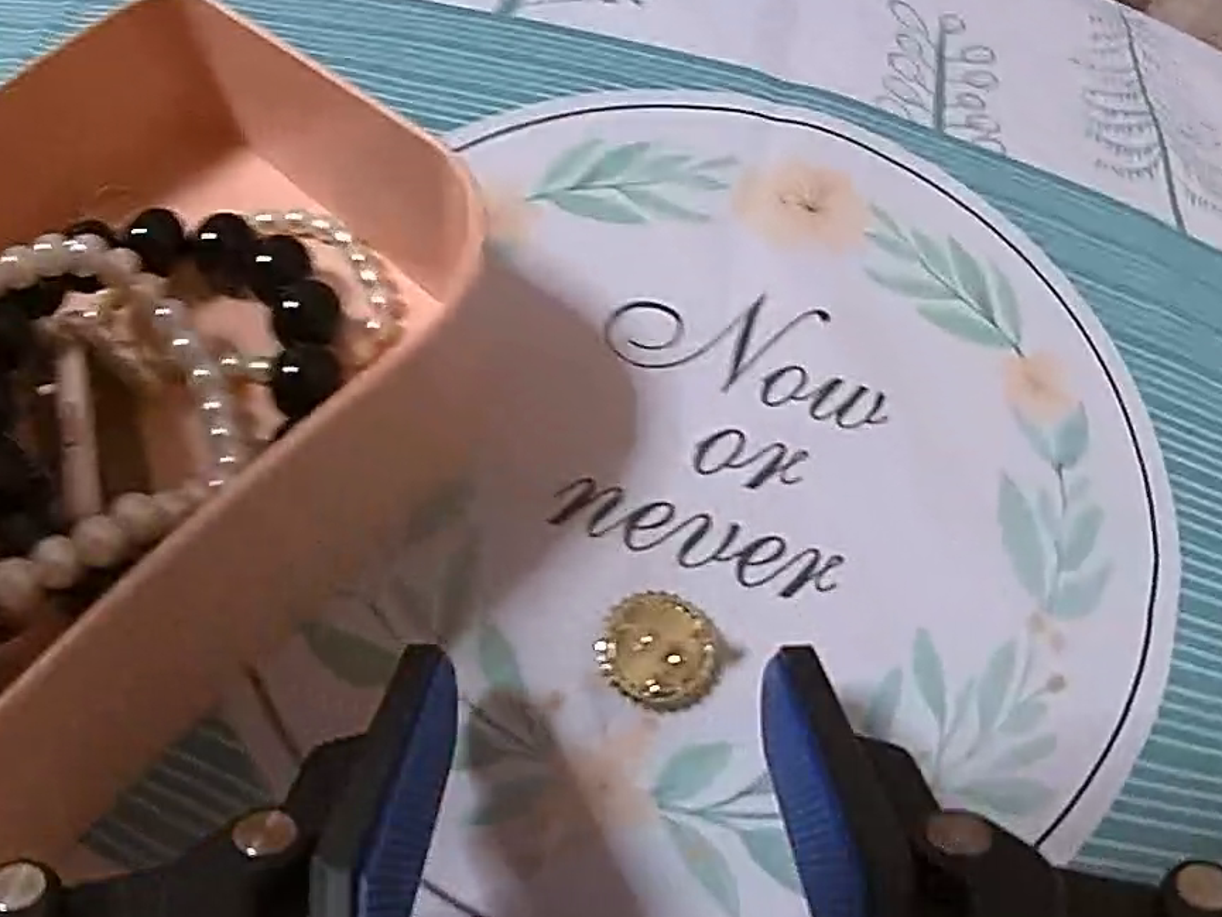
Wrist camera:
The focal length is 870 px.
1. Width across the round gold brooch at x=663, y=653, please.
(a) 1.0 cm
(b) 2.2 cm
(b)
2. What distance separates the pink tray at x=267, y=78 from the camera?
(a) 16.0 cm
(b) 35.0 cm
(a)
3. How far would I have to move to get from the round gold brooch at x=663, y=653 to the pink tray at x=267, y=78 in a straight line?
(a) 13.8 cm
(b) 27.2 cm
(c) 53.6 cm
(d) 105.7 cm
(a)
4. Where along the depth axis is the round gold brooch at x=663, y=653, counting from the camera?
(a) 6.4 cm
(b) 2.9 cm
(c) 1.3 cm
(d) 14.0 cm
(d)
